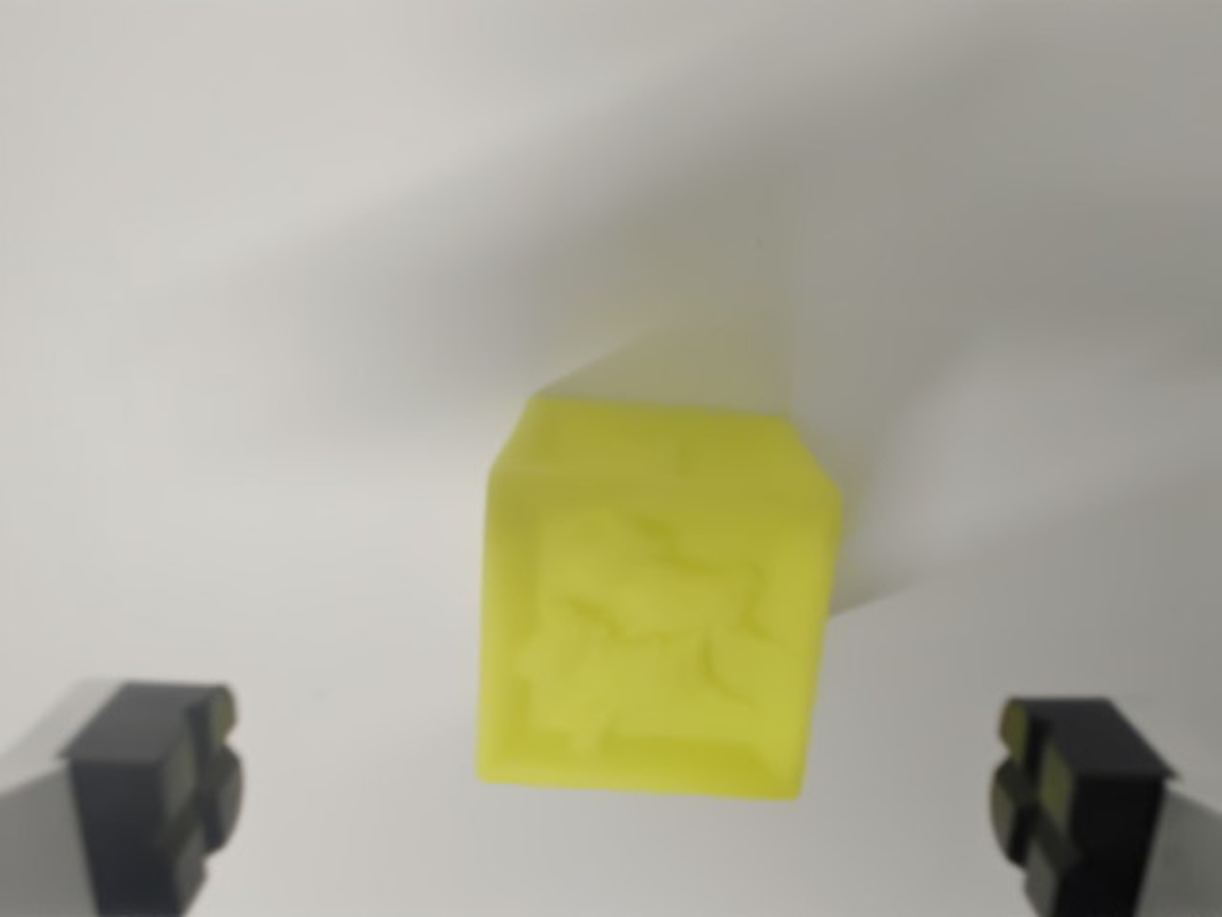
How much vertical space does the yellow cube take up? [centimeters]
5.3 cm
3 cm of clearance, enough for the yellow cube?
no
